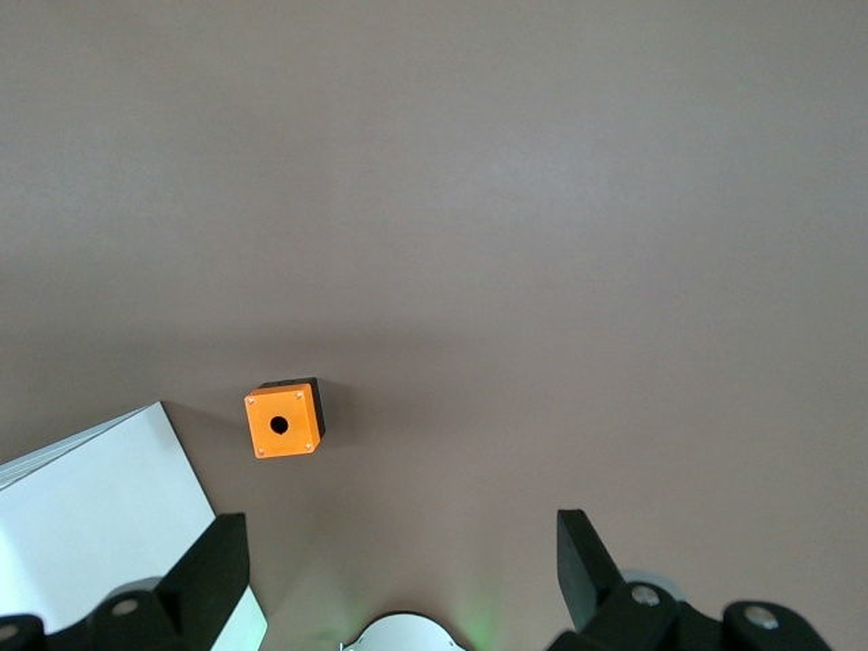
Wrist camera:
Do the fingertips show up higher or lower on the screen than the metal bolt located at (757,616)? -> The fingertips are higher in the photo.
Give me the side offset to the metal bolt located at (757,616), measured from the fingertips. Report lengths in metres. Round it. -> 0.07 metres right, more or less.
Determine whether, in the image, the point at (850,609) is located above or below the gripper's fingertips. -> The point at (850,609) appears below the gripper's fingertips in the image.
